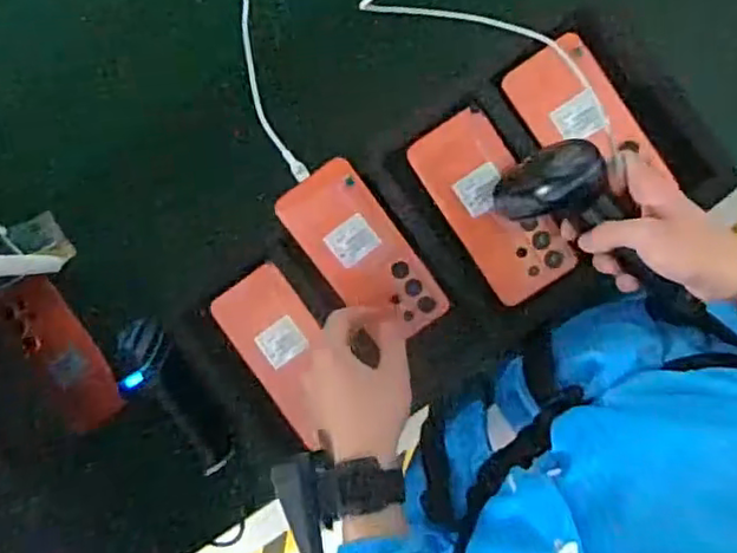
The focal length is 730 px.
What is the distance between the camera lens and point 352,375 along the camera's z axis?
555 millimetres

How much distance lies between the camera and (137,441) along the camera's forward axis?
2.370ft

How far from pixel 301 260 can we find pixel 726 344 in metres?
0.362

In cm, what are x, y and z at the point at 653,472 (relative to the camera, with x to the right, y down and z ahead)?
(14.1, 9.7, 36.8)

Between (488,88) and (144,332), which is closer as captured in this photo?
(488,88)

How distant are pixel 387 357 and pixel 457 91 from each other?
252 millimetres

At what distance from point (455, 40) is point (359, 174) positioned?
14.6cm

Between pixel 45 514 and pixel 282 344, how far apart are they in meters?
0.243

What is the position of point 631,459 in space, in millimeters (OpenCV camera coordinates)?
(136, 94, 384)

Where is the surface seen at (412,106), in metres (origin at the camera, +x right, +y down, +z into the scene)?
(0.040, -0.155, 0.662)

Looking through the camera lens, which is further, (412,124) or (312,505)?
(412,124)

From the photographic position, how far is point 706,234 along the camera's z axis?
1.704 feet

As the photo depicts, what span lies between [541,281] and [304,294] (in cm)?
22.0

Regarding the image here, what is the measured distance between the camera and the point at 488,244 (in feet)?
2.205

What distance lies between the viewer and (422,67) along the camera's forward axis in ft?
2.150

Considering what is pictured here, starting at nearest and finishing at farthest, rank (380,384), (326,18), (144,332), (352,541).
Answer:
(352,541) < (380,384) < (326,18) < (144,332)

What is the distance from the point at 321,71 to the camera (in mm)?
652

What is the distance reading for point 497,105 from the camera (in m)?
0.655

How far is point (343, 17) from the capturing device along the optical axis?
0.644m

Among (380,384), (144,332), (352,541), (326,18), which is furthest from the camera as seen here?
(144,332)

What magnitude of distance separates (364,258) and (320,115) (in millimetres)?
136

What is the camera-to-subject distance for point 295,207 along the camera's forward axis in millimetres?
663
